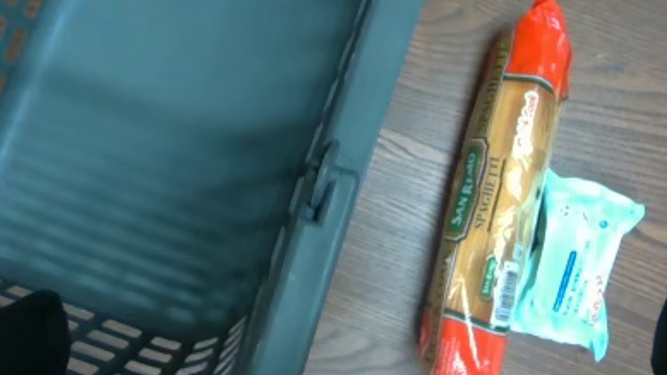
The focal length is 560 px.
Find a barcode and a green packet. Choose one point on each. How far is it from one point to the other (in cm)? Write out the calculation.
Barcode: pixel (508, 293), depth ≈ 38.8 cm
Green packet: pixel (587, 218), depth ≈ 42.3 cm
Offset in the image plane ≈ 8.4 cm
Depth offset = 42.3 - 38.8 = 3.5 cm
Straight-line distance = √(offset in the image plane² + depth offset²) = √(8.4² + 3.5²) = 9.1 cm
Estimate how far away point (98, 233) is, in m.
0.414
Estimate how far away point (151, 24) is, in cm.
43.9
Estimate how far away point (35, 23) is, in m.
0.422
